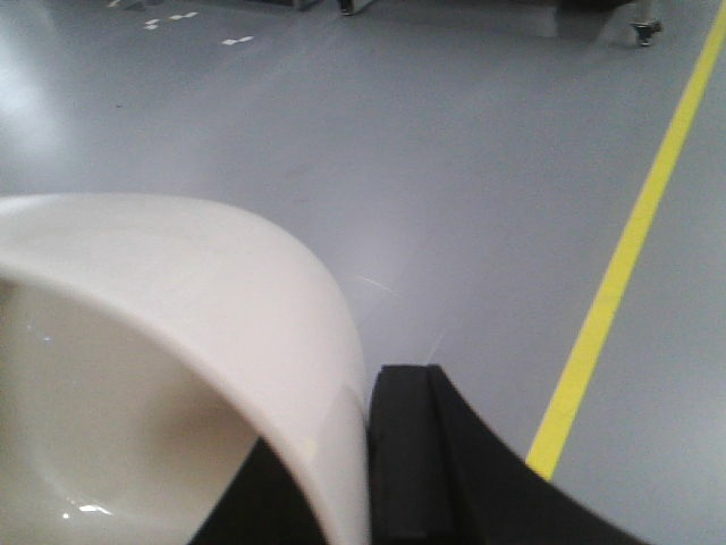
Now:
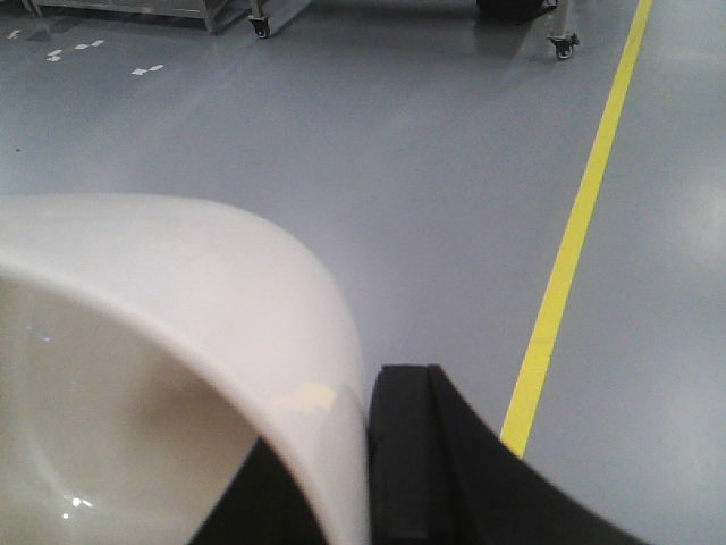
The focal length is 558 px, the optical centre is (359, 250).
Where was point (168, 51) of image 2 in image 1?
[255, 25]
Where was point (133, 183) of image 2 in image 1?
[223, 141]
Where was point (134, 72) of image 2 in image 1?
[224, 42]
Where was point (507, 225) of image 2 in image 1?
[579, 197]
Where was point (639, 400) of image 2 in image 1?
[701, 362]
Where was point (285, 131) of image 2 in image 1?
[365, 101]
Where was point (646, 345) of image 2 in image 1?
[711, 314]
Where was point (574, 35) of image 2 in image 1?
[658, 22]
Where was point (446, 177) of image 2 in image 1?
[520, 151]
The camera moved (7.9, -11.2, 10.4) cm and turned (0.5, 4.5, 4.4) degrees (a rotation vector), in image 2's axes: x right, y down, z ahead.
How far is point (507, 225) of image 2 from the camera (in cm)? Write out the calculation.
Same point in image 1: (579, 197)
Lens distortion: small
Without the rotation = (579, 197) rotated by (-0.5, -4.5, -4.4) degrees = (525, 189)
Disparity in y = 189 - 225 = -36 px
Pixels from centre = 189 - 250 = -61 px
Depth = (focal length * move down - pixels from centre * move ahead) / disparity = (558 * (-11.2) - (-61) * 10.4) / (-36) = (-6249.6 - (-634.4)) / (-36) = -5615.2 / (-36) = 156.0 cm
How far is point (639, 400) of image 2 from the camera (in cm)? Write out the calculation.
Same point in image 1: (701, 362)
Lens distortion: small
Without the rotation = (701, 362) rotated by (-0.5, -4.5, -4.4) degrees = (651, 338)
Disparity in y = 338 - 400 = -62 px
Pixels from centre = 338 - 250 = 88 px
Depth = (focal length * move down - pixels from centre * move ahead) / disparity = (558 * (-11.2) - 88 * 10.4) / (-62) = (-6249.6 - 915.2) / (-62) = -7164.8 / (-62) = 115.6 cm
